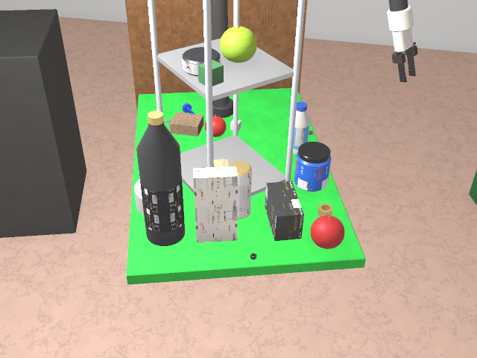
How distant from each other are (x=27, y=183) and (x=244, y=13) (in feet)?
4.020

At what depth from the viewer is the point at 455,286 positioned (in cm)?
232.5

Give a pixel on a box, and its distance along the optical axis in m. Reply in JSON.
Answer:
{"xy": [284, 211], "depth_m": 1.248}

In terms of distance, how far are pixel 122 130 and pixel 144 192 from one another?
2136 mm

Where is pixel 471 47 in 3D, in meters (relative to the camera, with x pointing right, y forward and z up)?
(1.697, 4.138, 0.958)

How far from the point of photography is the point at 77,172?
2.685 m

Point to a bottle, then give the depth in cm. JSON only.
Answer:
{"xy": [301, 126], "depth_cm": 150.5}

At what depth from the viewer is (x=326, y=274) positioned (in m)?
2.368

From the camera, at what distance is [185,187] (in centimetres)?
143.3

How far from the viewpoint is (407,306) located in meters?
2.238

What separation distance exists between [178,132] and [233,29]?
0.444 metres

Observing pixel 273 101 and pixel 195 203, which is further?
pixel 273 101

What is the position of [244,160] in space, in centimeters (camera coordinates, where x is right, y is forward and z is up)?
(1.7, 151.2, 4.9)

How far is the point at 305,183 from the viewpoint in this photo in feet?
4.620

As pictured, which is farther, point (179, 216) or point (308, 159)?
point (308, 159)

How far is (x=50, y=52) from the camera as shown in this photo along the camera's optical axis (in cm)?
224.9

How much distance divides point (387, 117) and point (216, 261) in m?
2.433

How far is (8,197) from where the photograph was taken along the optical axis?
239.5cm

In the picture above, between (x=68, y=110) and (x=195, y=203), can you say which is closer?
(x=195, y=203)
